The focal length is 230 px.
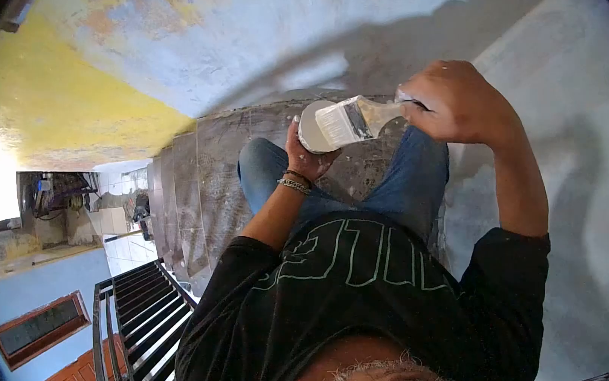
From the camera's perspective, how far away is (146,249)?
6.819ft

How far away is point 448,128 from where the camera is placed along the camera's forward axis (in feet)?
0.573

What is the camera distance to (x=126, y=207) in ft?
7.003

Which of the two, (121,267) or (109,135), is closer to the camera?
(109,135)

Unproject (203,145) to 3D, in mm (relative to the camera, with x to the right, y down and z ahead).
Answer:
(-425, -193, 903)

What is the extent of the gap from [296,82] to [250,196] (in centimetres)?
40.1

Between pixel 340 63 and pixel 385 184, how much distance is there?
14.18 inches

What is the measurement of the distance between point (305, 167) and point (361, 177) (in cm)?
45.5

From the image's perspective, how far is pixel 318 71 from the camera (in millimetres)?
642

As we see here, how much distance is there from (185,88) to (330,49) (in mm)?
459

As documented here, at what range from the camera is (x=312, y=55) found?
1.773 ft

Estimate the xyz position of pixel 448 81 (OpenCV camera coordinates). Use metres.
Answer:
(0.126, -0.097, 0.159)

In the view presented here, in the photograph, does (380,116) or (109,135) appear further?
(109,135)

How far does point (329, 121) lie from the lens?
1.050 feet

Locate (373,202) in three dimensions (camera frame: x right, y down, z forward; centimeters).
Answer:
(17.2, 3.0, 55.5)

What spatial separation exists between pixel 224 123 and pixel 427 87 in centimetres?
86.3

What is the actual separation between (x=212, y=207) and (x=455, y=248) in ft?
3.200

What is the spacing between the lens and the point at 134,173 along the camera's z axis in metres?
2.110

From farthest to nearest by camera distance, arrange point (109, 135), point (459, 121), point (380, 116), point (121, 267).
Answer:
1. point (121, 267)
2. point (109, 135)
3. point (380, 116)
4. point (459, 121)

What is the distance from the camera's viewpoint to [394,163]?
551 mm

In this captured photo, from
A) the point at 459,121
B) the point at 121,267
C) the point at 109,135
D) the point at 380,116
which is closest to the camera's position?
the point at 459,121

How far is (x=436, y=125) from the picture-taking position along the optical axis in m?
0.182
